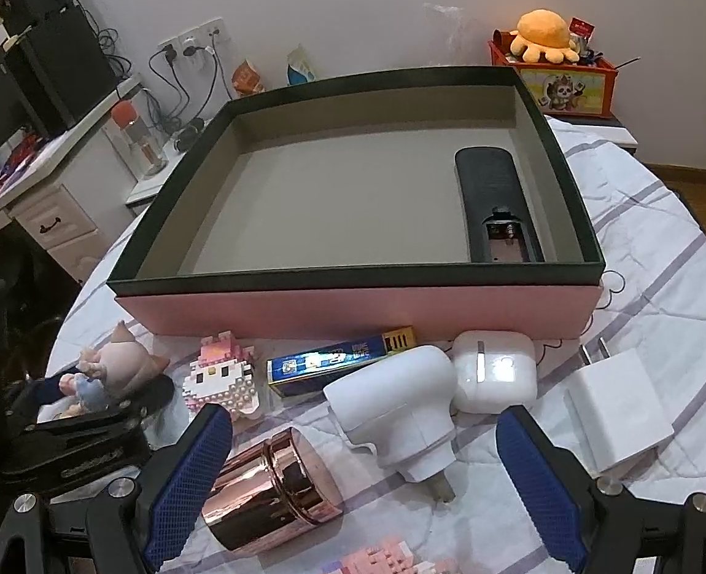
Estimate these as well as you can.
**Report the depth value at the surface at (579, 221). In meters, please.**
approximately 0.164 meters

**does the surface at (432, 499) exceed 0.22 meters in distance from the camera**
no

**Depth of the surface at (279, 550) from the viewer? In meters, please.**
approximately 0.146 meters

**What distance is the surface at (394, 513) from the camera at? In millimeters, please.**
approximately 149 millimeters

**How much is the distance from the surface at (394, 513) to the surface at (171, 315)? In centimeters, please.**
approximately 17.3 centimeters

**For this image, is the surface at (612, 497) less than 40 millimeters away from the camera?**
no

